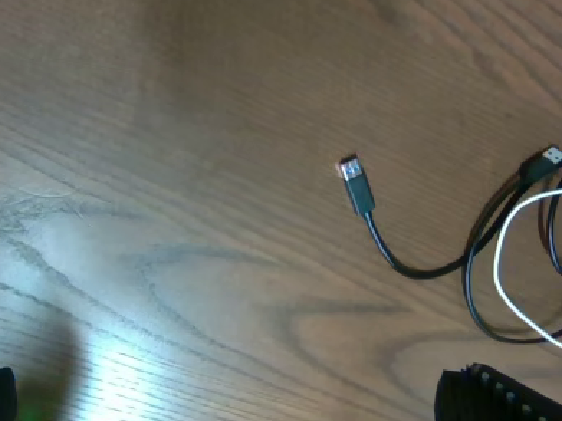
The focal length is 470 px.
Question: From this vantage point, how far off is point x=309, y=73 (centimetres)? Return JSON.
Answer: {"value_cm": 31.8}

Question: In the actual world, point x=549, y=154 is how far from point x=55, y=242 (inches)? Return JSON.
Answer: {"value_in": 14.5}

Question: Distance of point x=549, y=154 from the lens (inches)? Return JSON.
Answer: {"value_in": 15.0}

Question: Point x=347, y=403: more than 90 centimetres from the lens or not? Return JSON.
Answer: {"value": false}

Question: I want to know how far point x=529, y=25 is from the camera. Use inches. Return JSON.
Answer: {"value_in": 14.1}

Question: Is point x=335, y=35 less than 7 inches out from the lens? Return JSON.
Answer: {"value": false}

